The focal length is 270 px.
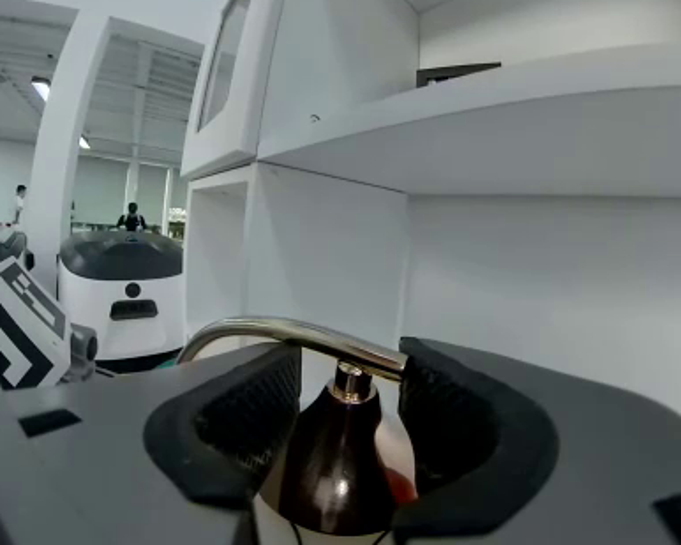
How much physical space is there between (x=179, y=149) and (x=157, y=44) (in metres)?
3.02

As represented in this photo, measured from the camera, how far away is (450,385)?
0.07 metres

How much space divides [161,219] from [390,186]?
6275 mm

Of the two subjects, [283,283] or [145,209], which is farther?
[145,209]

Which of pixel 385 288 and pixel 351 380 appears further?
pixel 385 288

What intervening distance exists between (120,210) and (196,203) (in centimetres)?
604.8

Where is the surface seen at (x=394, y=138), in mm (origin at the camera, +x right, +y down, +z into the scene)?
(27, -66, 119)

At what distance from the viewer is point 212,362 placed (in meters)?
0.08

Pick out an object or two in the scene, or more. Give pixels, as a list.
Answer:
- dark cap [318,459]

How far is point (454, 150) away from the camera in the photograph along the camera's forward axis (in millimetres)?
128

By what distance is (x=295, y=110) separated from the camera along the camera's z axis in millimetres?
212

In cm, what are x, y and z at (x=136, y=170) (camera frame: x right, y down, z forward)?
(-428.2, -189.8, 453.7)

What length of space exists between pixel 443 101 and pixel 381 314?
29.7cm

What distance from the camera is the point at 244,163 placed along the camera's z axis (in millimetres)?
222

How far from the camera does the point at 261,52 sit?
17.7 cm

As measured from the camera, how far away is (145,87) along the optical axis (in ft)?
6.25

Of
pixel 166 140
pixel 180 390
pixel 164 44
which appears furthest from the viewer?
pixel 166 140

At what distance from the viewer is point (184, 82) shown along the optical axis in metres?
1.91
